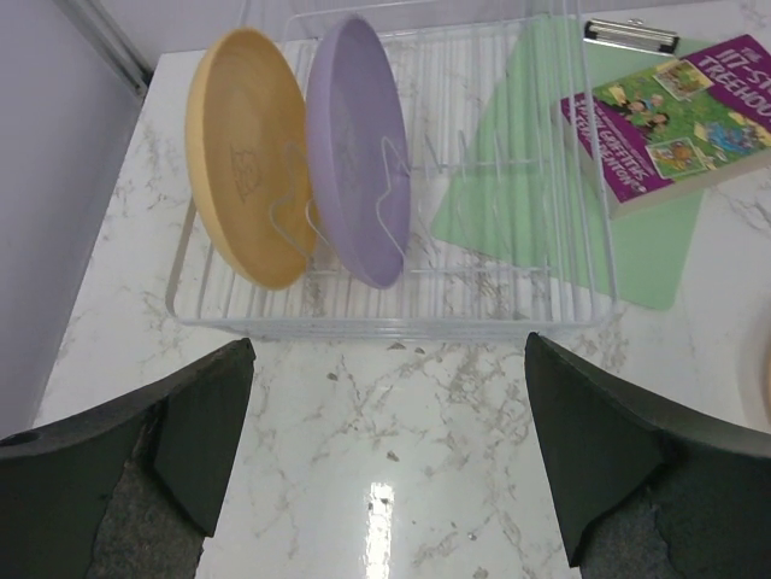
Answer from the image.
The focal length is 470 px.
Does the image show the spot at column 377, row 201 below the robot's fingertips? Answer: Nope.
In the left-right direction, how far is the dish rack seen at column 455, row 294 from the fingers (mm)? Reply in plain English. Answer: The TCP must translate sideways to align with the dish rack seen at column 455, row 294, by 59 mm right.
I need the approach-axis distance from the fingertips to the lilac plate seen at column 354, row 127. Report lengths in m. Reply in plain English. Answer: The gripper's remaining advance to be level with the lilac plate seen at column 354, row 127 is 0.235 m.
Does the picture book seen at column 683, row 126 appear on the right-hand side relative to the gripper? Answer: Yep.
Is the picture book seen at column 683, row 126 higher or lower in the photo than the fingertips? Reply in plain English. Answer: The picture book seen at column 683, row 126 is higher in the photo.
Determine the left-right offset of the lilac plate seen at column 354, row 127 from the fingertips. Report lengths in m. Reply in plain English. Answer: The horizontal offset in the image from the tool tip to the lilac plate seen at column 354, row 127 is 0.026 m left.
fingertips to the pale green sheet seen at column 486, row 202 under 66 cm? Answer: Yep.
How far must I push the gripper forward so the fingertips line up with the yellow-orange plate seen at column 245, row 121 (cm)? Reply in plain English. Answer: The remaining forward travel before the fingers are even with the yellow-orange plate seen at column 245, row 121 is 25.4 cm.
